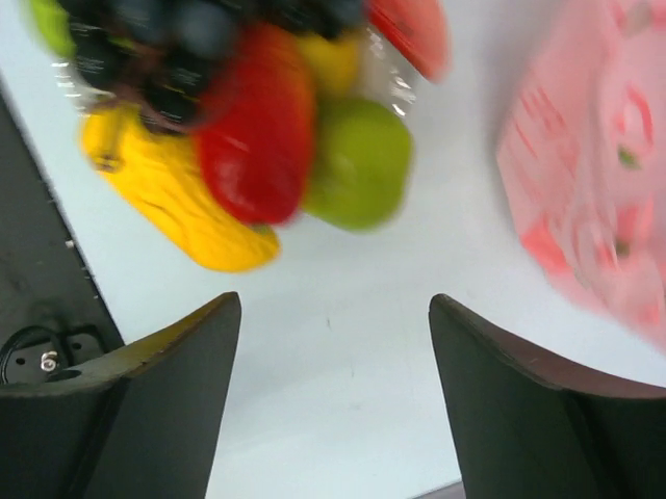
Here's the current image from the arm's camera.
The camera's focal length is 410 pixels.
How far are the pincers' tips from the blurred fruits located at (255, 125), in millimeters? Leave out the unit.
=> 85
